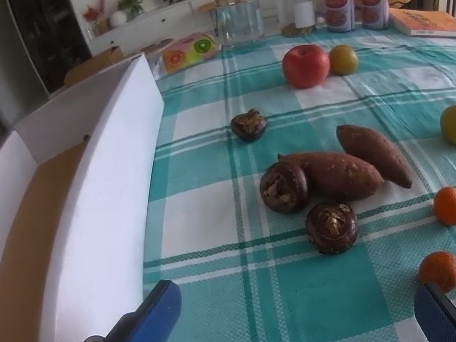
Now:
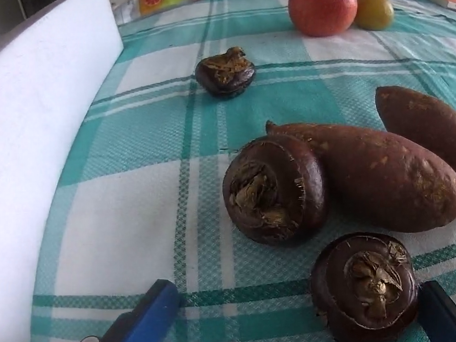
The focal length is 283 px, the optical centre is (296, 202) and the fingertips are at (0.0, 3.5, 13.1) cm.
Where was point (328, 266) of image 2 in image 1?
[311, 217]
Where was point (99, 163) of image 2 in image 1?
[177, 185]
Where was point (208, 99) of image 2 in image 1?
[240, 142]
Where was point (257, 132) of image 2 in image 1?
[273, 160]
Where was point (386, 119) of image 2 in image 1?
[341, 144]
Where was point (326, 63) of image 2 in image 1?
[311, 109]
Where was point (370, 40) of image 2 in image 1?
[341, 85]
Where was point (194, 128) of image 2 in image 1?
[235, 161]
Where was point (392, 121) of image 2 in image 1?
[344, 145]
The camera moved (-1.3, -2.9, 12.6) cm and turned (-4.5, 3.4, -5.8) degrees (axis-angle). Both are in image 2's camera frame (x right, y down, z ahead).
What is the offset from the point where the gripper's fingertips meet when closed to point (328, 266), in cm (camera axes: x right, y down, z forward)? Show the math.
Match in image 1: (311, 217)
Lens distortion: small
With the camera's turn undone = (311, 217) rotated by (4.5, -3.4, 5.8) degrees = (294, 195)
Shift in y = 195 − 266 = -71 px
Pixels from centre = 195 − 202 = -7 px
Depth = (focal length × move down − pixels from centre × move ahead) / shift = (283 × (-2.9) − (-7) × 12.6) / (-71) = (-820.7 − (-88.2)) / (-71) = -732.5 / (-71) = 10.3 cm
Right of the camera = (x − centre x) × depth / focal length = (328 − 296) × 10.3 / 283 = 1.2 cm
Down from the camera = (y − centre y) × depth / focal length = (266 − 202) × 10.3 / 283 = 2.3 cm
Offset = (right, down, depth) − fingertips = (1.2, 2.3, 10.3) − (0.0, 3.5, 13.1) = (1.2, -1.2, -2.8) cm
Would the fingertips close on that exact spot? maybe
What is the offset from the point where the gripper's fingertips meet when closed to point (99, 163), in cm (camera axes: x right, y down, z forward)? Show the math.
Match in image 1: (177, 185)
Lens distortion: too large to triangulate
Depth ≈ 15.2 cm
Right of the camera ≈ -13.0 cm
Down from the camera ≈ -2.5 cm
Offset = (right, down, depth) − fingertips = (-13.0, -2.5, 15.2) − (0.0, 3.5, 13.1) = (-13.0, -6.0, 2.1) cm
Would the fingertips close on that exact spot? no
